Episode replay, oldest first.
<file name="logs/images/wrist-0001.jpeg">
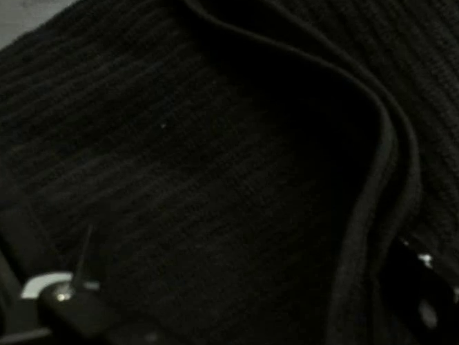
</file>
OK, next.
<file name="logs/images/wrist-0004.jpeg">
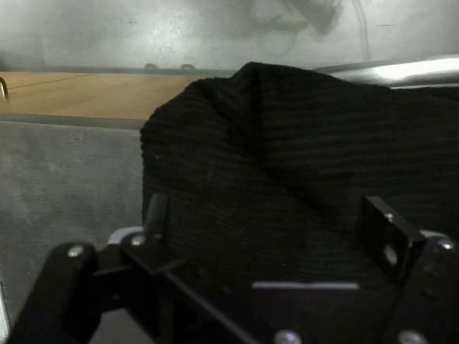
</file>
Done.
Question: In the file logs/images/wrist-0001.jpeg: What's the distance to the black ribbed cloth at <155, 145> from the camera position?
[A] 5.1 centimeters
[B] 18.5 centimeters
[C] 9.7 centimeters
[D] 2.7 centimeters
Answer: [B]

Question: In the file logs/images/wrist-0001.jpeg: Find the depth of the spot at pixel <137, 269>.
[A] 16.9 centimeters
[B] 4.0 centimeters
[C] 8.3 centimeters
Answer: [A]

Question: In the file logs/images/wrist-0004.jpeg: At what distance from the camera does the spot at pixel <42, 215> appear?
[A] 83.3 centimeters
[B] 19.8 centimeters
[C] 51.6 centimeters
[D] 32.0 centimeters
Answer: [D]

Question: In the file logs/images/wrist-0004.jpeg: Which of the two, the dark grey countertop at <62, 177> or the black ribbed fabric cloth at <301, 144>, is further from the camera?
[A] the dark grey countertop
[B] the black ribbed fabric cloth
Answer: [A]

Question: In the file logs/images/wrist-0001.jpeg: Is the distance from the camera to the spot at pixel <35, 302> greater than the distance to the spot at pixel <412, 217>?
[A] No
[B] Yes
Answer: [A]

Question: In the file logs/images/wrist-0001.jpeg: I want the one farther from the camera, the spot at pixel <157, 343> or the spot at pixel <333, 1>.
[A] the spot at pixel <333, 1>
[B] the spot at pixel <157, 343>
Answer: [A]

